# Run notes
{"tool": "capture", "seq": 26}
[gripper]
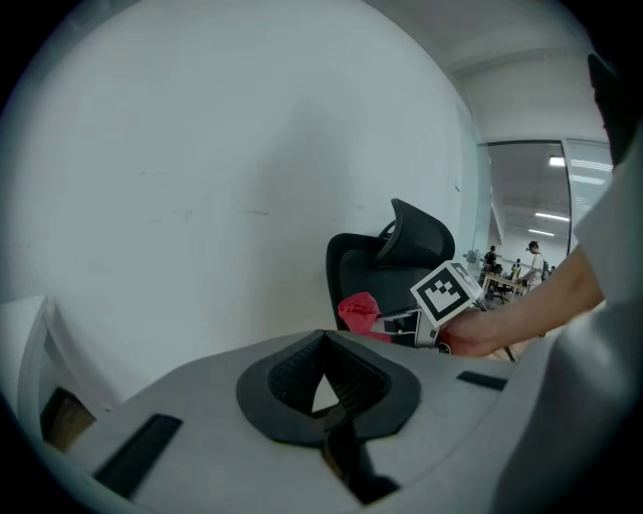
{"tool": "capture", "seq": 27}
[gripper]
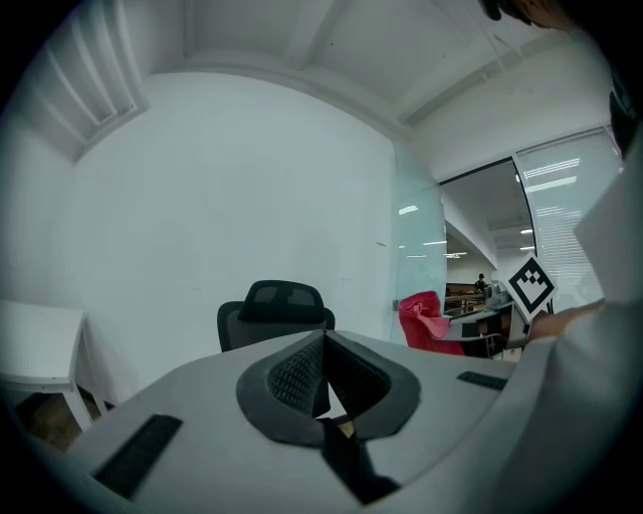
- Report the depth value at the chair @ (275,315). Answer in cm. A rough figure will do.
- Estimated at 57 centimeters.
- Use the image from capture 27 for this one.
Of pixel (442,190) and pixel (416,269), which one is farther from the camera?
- Pixel (442,190).
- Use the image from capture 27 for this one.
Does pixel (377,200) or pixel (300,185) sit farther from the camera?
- Pixel (377,200) is farther.
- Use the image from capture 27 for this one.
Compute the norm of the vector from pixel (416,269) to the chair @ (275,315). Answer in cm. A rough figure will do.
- Approximately 110 centimeters.
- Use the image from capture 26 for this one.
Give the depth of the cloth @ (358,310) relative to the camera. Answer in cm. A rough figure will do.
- That's 28 centimeters.
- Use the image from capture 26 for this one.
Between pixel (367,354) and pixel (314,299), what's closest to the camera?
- That's pixel (367,354).
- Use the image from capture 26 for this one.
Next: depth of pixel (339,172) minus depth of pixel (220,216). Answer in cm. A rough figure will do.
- Around 10 centimeters deeper.
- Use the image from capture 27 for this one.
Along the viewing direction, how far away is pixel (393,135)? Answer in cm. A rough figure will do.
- Looks like 142 centimeters.
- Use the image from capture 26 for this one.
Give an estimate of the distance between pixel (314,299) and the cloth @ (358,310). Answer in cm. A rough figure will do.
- My estimate is 15 centimeters.
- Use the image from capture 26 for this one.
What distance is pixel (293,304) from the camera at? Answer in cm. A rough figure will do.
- It's about 37 centimeters away.
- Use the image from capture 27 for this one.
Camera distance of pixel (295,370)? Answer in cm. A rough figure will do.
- I'd estimate 7 centimeters.
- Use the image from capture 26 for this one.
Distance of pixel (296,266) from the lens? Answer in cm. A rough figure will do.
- 36 centimeters.
